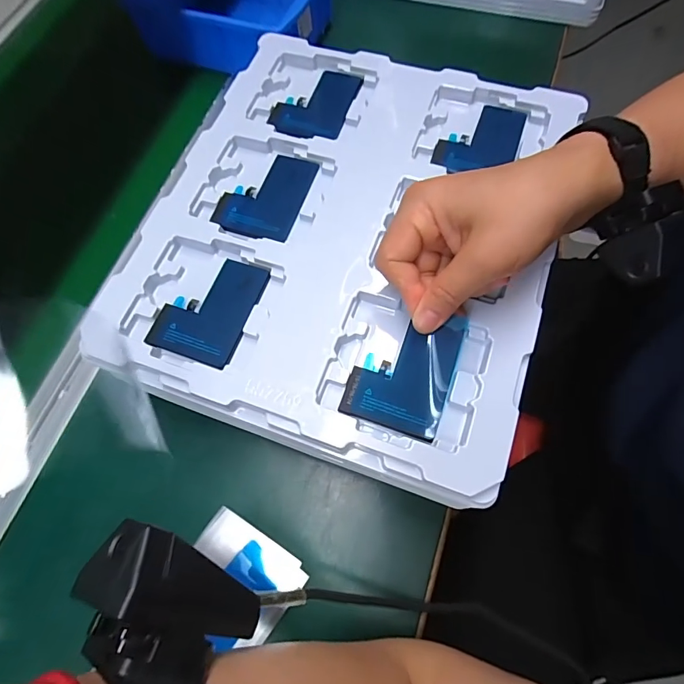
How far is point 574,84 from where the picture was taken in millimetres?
1525

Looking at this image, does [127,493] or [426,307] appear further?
[127,493]

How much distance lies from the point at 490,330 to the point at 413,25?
1.545ft

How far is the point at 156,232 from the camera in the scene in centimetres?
31.0

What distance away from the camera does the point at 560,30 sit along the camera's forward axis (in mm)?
492

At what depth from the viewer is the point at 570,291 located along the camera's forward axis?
45.5cm

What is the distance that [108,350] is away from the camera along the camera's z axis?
27.9cm

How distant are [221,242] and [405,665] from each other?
10.98 inches

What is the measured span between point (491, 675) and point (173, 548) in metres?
0.181

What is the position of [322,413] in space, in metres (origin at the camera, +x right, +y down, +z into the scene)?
(-0.012, 0.042, 0.258)

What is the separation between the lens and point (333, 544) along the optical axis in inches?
11.78

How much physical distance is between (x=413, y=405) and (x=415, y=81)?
0.273 m

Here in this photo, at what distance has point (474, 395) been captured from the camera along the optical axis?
261 mm

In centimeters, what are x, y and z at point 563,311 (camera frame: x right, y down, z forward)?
(23.5, -3.3, 46.0)

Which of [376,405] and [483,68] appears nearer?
[376,405]

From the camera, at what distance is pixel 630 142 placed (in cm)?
24.1

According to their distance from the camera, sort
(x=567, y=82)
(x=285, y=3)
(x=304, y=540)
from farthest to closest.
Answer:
(x=567, y=82)
(x=285, y=3)
(x=304, y=540)

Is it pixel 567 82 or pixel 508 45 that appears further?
pixel 567 82

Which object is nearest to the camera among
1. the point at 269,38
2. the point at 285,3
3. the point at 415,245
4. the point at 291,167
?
the point at 415,245

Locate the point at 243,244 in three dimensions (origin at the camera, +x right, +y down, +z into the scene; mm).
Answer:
(-70, -69, 307)

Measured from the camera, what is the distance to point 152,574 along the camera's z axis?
15.2 cm

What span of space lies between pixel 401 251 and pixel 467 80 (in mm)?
205

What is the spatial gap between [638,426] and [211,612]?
0.832ft
